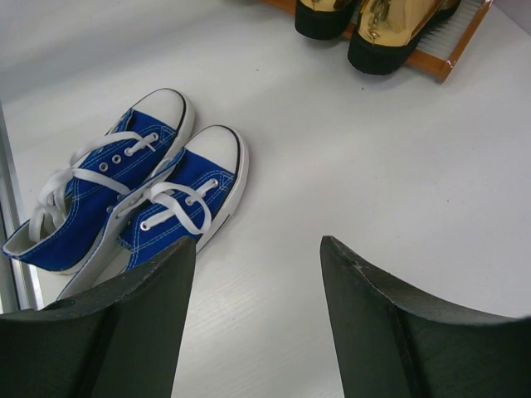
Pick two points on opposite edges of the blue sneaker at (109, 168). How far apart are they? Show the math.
True size ≈ 23.9 cm
Edges: (30, 263), (176, 91)
Size in the image = √((176 - 30)² + (263 - 91)²) = 226 px
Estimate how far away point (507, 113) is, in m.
0.401
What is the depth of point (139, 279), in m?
0.093
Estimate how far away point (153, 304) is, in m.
0.092
